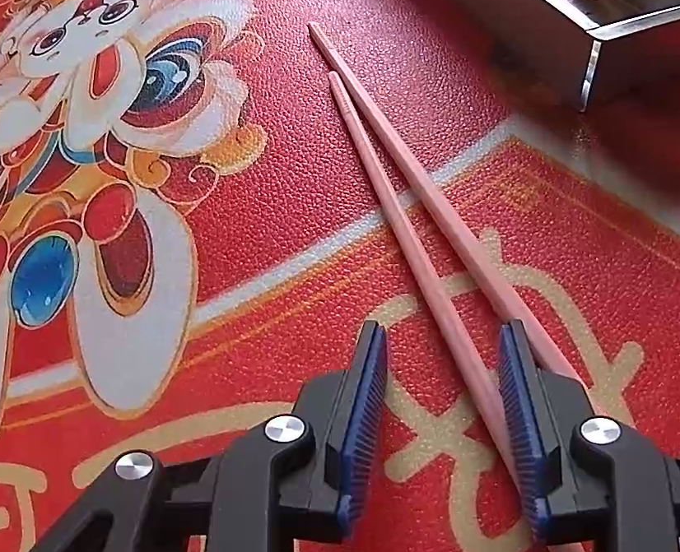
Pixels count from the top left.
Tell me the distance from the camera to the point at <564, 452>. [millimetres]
76

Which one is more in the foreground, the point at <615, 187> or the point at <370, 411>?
point at <370, 411>

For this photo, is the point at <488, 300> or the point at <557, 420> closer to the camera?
point at <557, 420>

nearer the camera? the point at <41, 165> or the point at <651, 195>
point at <651, 195>

